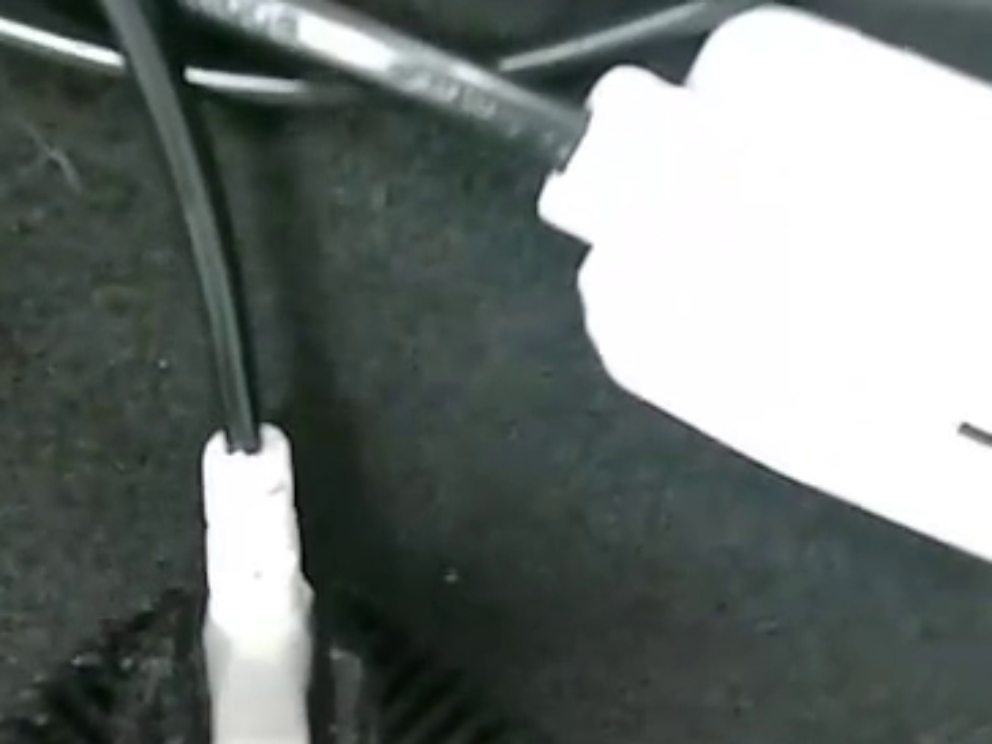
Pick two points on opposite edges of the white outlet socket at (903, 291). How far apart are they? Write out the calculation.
True size ≈ 3.2 cm
Edge pixels: (820, 488), (990, 86)
Size in pixels = √((990 - 820)² + (488 - 86)²) = 436 px
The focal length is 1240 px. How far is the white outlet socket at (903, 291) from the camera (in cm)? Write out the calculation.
Distance = focal length × true size / size in pixels = 1240 × 3.2 / 436 = 9.1 cm
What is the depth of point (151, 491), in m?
0.122
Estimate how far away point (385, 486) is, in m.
0.121
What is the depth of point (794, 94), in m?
0.088
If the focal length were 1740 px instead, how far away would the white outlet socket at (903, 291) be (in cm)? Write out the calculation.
Distance = focal length × true size / size in pixels = 1740 × 3.2 / 436 = 12.8 cm
